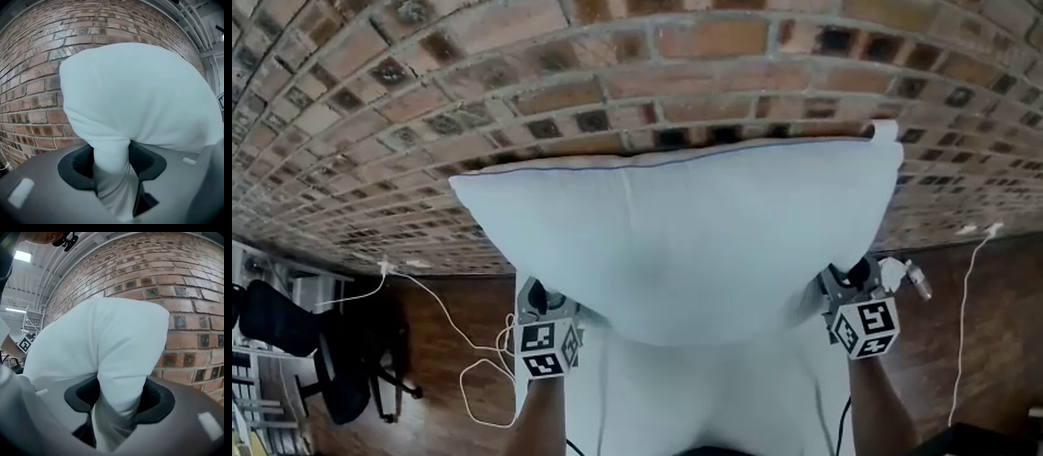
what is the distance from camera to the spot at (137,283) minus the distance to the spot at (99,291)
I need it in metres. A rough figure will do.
approx. -0.10 meters
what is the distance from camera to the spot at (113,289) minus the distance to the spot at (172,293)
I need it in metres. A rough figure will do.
approx. 0.12 meters
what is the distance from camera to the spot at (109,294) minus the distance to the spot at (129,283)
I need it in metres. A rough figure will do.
approx. 0.05 meters
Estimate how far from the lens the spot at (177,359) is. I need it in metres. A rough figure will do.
approx. 0.15 meters
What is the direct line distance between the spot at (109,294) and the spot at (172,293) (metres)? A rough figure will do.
approx. 0.27 meters
